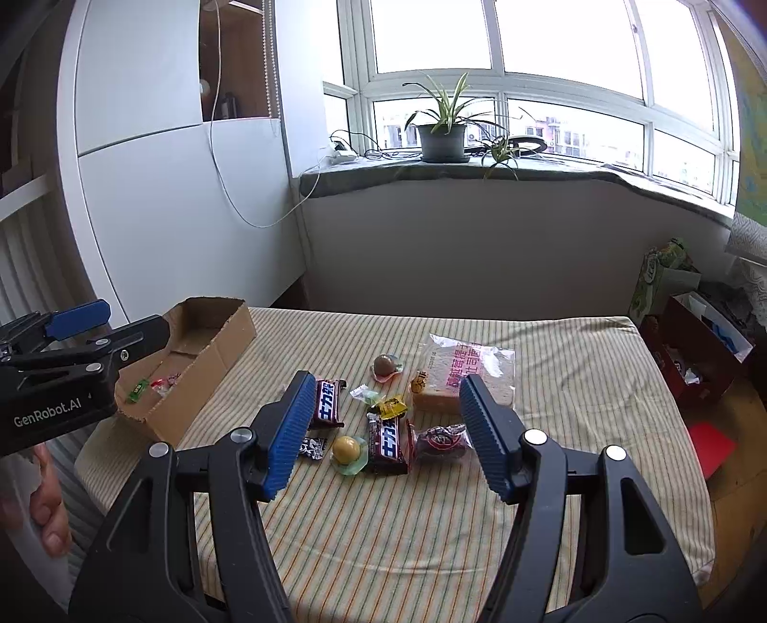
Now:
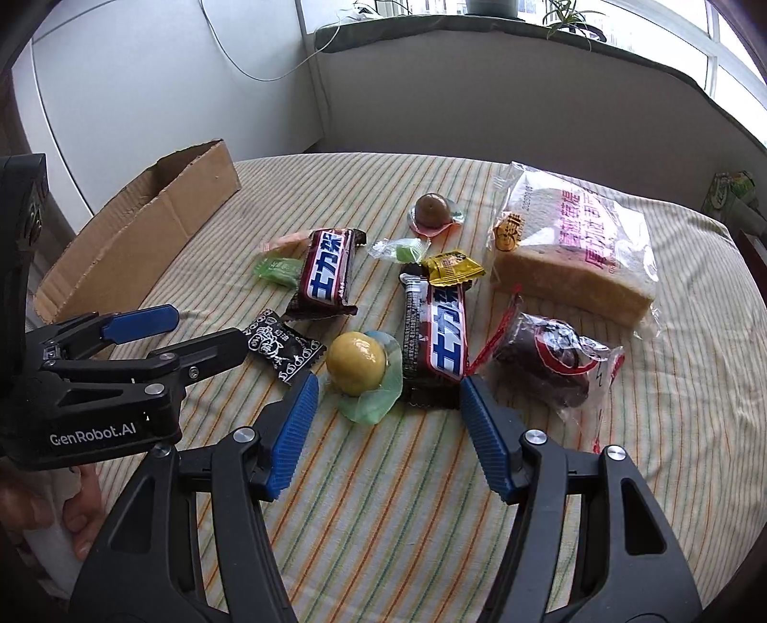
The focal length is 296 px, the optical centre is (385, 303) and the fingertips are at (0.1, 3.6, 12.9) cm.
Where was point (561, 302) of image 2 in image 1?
[453, 413]
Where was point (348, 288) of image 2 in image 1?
[338, 413]
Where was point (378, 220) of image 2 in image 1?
[353, 370]
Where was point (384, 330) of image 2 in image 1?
[358, 435]
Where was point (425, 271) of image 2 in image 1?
[378, 410]
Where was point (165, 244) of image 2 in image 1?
[213, 376]
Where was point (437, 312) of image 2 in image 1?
[384, 431]
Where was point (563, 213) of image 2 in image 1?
[453, 366]
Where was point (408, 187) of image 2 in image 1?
[371, 345]
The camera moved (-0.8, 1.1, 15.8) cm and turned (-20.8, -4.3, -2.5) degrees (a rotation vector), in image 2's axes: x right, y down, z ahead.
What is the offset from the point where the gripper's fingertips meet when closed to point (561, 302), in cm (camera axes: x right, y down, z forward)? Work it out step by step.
In image 1: (453, 413)
Lens distortion: too large to triangulate
Estimated depth ≈ 14.4 cm
Right of the camera ≈ 9.8 cm
Down from the camera ≈ 0.0 cm
Offset = (right, down, depth) - fingertips = (9.8, 0.0, 14.4) - (0.1, 3.6, 12.9) = (9.7, -3.6, 1.5) cm
Between the fingers? no
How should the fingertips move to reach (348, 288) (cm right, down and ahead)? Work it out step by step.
In image 1: (338, 413)
Lens distortion: too large to triangulate
Estimated depth ≈ 16.4 cm
Right of the camera = (x - centre x) · depth / focal length = (348 - 385) · 16.4 / 296 = -2.0 cm
Down from the camera = (y - centre y) · depth / focal length = (288 - 303) · 16.4 / 296 = -0.8 cm
Offset = (right, down, depth) - fingertips = (-2.0, -0.8, 16.4) - (0.1, 3.6, 12.9) = (-2.1, -4.4, 3.5) cm
Between the fingers? no
